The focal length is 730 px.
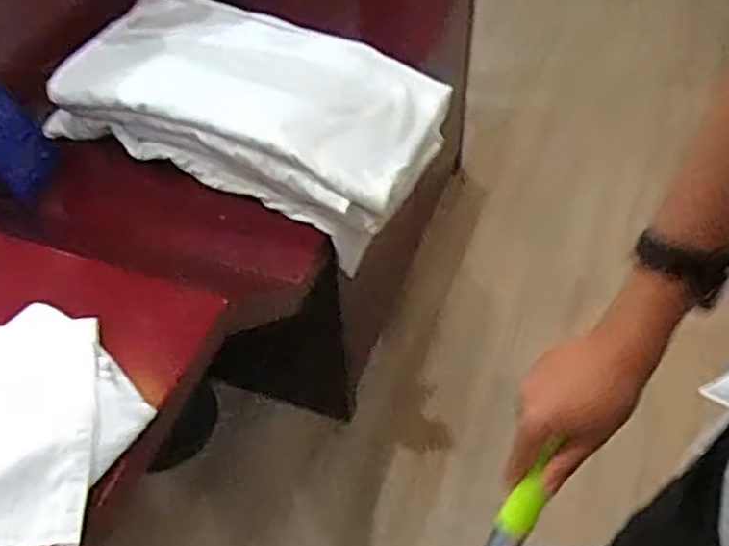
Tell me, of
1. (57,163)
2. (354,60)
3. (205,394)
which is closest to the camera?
(57,163)

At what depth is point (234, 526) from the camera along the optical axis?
54.12 inches

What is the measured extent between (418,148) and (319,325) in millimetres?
746

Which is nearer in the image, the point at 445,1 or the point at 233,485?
the point at 233,485

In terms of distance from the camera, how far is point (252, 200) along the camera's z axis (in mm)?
1050

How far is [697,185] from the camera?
1.548ft

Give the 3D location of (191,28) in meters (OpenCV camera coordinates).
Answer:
(-0.279, -0.395, 1.179)

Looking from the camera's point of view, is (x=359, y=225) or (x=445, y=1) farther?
(x=445, y=1)

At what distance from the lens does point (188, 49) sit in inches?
45.00

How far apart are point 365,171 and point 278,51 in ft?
1.08

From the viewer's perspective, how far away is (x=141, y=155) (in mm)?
1117

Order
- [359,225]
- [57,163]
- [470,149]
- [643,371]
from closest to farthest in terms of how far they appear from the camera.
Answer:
[643,371] → [359,225] → [57,163] → [470,149]

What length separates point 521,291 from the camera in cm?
172.6

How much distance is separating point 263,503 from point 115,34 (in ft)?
2.89

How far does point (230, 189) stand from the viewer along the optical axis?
106.0 cm

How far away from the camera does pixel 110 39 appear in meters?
1.14

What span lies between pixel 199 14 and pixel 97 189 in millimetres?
361

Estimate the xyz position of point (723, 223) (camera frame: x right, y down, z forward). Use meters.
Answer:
(0.233, -0.032, 0.472)

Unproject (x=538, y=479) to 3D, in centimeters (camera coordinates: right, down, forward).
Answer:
(13.3, 15.8, 56.2)

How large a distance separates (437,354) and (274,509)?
480 millimetres

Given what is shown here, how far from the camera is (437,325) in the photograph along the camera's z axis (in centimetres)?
163.8

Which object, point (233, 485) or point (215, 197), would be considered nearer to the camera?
point (215, 197)

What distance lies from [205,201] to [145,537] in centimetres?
64.4
